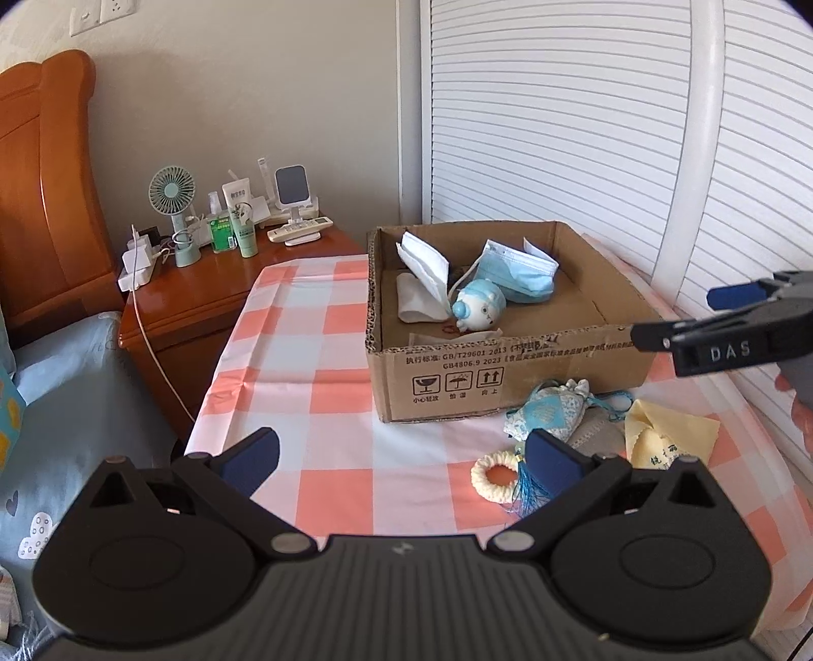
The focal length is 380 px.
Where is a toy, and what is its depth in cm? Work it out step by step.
Location: (477, 310)
Endpoints: (457, 329), (497, 286)
Apparent size = √((497 - 457)² + (329 - 286)²) = 59 px
True size ≈ 5.5 cm
Depth = focal length · true size / apparent size = 380 · 5.5 / 59 = 35.4 cm
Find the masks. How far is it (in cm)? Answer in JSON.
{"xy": [513, 274], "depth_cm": 40.8}
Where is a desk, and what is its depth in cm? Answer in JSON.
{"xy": [310, 397], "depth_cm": 33.3}
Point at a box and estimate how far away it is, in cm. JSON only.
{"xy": [508, 376], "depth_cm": 28.4}
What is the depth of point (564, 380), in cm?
29.3
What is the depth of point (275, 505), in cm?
25.0
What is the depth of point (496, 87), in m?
0.67
